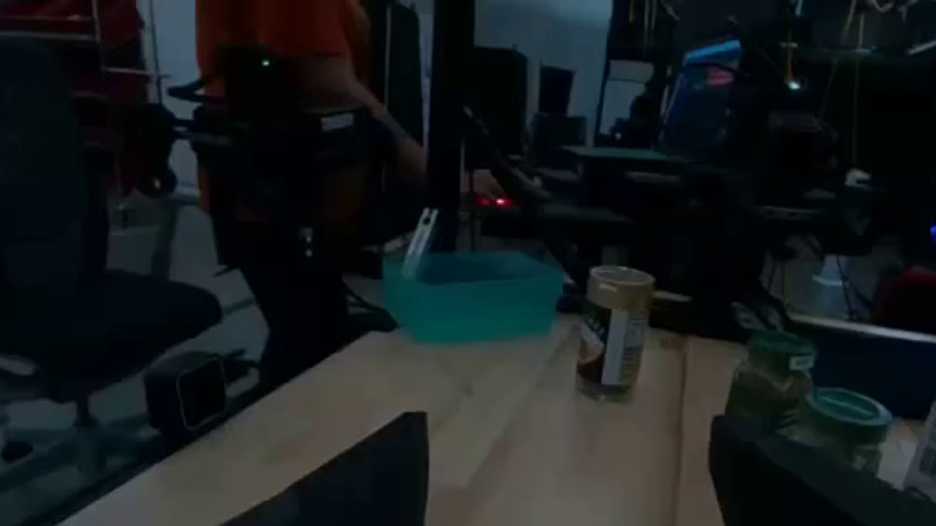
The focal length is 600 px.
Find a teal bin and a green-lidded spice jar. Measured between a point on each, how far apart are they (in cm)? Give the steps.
Teal bin: pixel (479, 295), depth ≈ 64.1 cm
Green-lidded spice jar: pixel (843, 420), depth ≈ 31.4 cm
Gap in the image plane ≈ 23.3 cm
Depth gap = 64.1 − 31.4 = 32.7 cm
Straight-line distance = √(gap in the image plane² + depth gap²) = √(23.3² + 32.7²) = 40.2 cm
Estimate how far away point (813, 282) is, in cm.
471.8
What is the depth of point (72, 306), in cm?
141.0
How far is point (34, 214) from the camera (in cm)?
138.2
